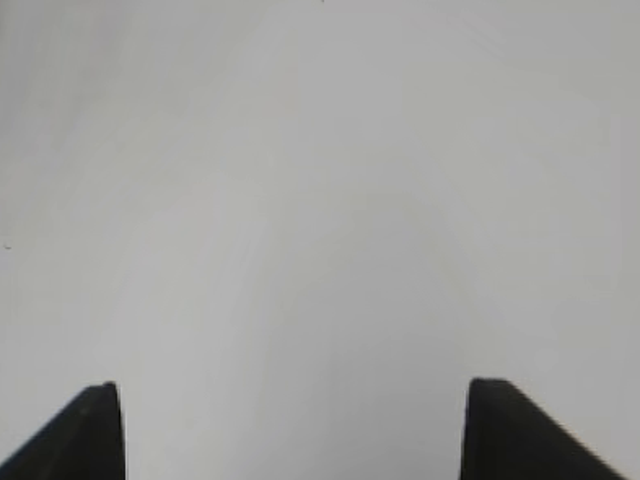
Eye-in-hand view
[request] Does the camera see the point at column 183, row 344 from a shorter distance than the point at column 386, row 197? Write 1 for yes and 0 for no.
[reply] 1
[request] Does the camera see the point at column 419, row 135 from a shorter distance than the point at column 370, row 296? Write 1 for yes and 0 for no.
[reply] 0
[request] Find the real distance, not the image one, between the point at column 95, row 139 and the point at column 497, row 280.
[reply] Estimated: 22.9cm.
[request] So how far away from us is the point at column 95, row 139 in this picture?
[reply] About 44.1cm.
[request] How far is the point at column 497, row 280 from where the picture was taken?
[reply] Depth: 40.2cm.
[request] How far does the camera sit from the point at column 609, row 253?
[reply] Roughly 41.6cm from the viewpoint.
